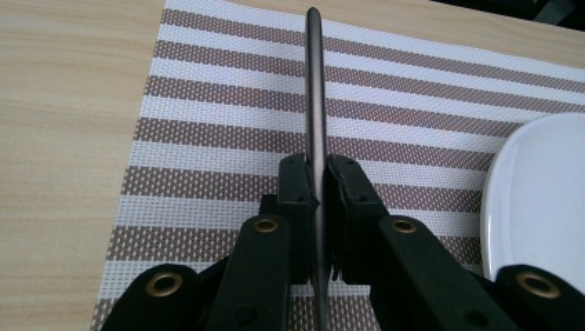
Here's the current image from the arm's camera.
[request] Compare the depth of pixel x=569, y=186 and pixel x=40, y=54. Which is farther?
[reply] Pixel x=569, y=186
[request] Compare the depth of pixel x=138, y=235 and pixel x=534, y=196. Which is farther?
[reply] Pixel x=534, y=196
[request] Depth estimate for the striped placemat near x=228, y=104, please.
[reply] 5.2 in
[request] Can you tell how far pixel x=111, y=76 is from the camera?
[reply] 5.0 in
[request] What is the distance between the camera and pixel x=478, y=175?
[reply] 5.7 in
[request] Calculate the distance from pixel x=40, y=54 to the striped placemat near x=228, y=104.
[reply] 3.2 in
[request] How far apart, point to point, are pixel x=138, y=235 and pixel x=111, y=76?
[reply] 2.8 in
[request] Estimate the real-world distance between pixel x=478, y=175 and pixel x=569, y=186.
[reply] 1.8 in
